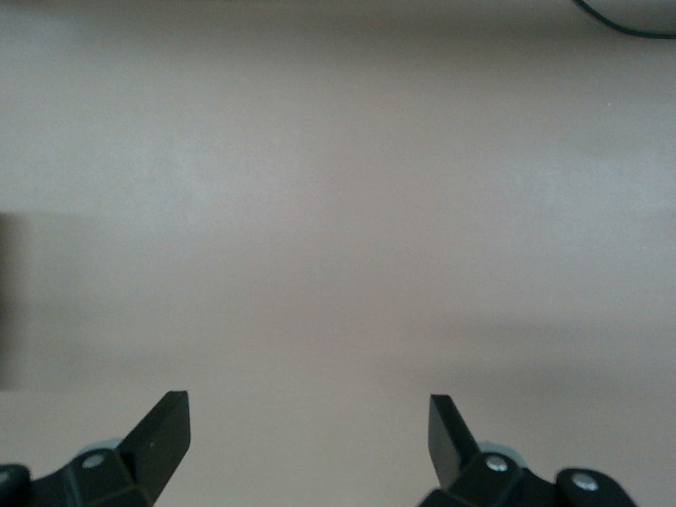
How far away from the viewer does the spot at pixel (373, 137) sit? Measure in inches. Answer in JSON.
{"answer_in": 21.1}
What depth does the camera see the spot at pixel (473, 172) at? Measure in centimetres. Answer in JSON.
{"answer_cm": 53.2}
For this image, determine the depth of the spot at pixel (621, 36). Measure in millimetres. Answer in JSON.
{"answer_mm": 518}
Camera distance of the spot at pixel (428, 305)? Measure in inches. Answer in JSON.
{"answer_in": 21.3}
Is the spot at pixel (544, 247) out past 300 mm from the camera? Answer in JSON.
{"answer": true}
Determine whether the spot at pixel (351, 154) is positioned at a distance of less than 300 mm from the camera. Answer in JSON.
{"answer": false}
